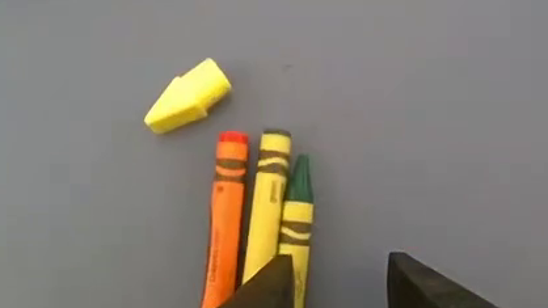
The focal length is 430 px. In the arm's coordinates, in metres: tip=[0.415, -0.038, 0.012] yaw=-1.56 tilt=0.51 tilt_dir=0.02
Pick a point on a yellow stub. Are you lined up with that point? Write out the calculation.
Yellow stub: pixel (189, 97)
Going straight down, the gripper lands at: (335, 279)
Offset right in the image ≈ -0.042 m
Offset up in the image ≈ 0.051 m
Image right, in the arm's axes = (cos(yaw), sin(yaw)) = (cos(-1.56), sin(-1.56)) = (0.011, -1.000)
Image up, in the arm's axes = (-sin(yaw), cos(yaw)) = (1.000, 0.011)
Move = offset right * image right + offset up * image up = -0.042 * (0.011, -1.000) + 0.051 * (1.000, 0.011) = (0.051, 0.043) m
Goal = tip + move = (0.415, -0.038) + (0.051, 0.043) = (0.466, 0.005) m
Distance to move = sqrt(0.051^2 + 0.043^2) = 0.067 m
Lined up (within 0.02 m)? 0.067 >= 0.02, so no
